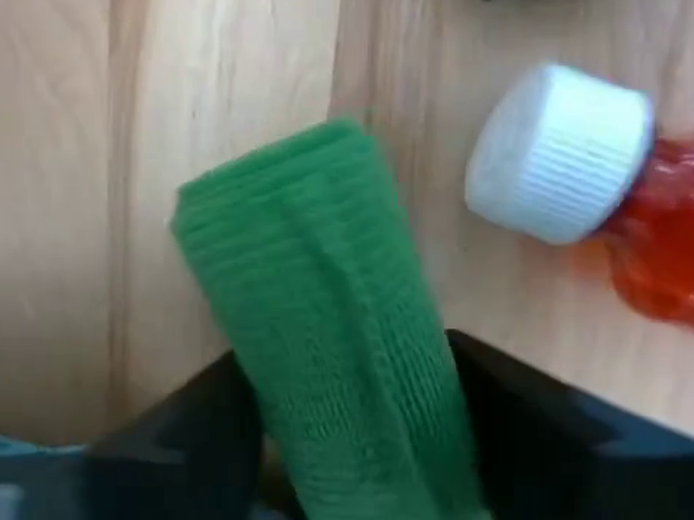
**Question:** With the origin at the green block at (333, 332) and x increasing to the left in the image, is the red bottle at (655, 215)'s x coordinate negative or positive?
**Answer:** negative

**Question:** Setting something down next to the green block at (333, 332) but not between the green block at (333, 332) and the red bottle at (655, 215), which side of the green block at (333, 332) should it go, right or left?
**Answer:** left

